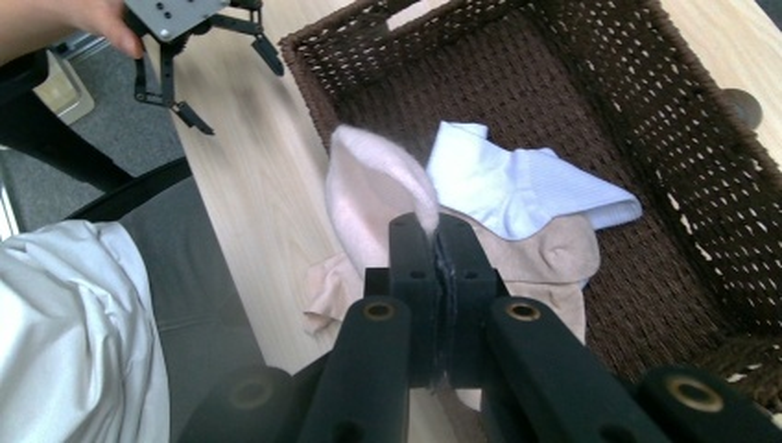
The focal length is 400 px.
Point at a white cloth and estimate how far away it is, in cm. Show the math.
Position in the image: (513, 189)
Opposite edges: (430, 159), (612, 224)
Size in the image = √((612 − 430)² + (224 − 159)²) = 193 px
Real size ≈ 17.7 cm
Depth = focal length × real size ÷ size in the image = 400 × 17.7 ÷ 193 = 36.7 cm
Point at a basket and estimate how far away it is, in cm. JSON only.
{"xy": [576, 74], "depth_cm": 40.3}
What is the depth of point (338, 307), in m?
0.391
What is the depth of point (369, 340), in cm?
6.4
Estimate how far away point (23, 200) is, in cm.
121.4
